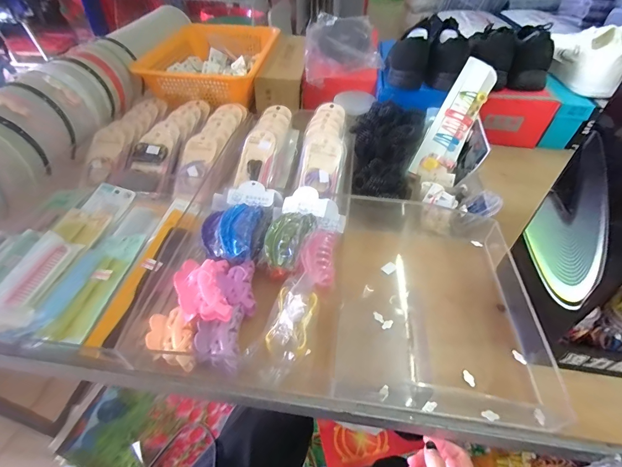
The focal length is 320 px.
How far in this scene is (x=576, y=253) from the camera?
335 mm

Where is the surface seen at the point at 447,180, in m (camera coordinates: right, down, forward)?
(0.262, -0.102, 0.616)

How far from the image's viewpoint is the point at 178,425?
2.755 feet

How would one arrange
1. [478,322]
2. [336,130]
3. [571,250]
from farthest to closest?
[336,130] → [478,322] → [571,250]

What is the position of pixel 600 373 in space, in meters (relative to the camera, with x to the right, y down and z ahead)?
(0.347, 0.168, 0.385)

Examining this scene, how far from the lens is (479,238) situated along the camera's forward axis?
0.543 meters

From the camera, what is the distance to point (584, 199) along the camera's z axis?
0.333 metres

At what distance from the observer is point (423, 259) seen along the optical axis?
0.516m

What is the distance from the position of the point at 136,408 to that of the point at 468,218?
94.7cm

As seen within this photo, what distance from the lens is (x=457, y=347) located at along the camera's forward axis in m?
0.418

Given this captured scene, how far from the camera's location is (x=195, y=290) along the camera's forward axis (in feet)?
1.266

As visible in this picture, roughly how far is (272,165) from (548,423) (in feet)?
1.723

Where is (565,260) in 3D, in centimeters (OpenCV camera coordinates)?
(27.7, 3.0, 34.9)

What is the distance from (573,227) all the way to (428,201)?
0.736ft

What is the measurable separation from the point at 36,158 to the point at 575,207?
82.0 centimetres

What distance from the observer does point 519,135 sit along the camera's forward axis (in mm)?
735

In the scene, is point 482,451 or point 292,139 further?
point 482,451

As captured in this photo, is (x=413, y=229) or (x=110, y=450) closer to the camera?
(x=413, y=229)

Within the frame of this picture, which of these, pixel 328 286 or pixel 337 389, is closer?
pixel 337 389

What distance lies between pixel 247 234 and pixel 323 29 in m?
0.686

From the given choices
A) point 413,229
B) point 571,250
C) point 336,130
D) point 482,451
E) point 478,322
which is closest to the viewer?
point 571,250

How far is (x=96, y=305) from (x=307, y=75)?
0.624 m

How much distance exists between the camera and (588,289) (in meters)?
0.315
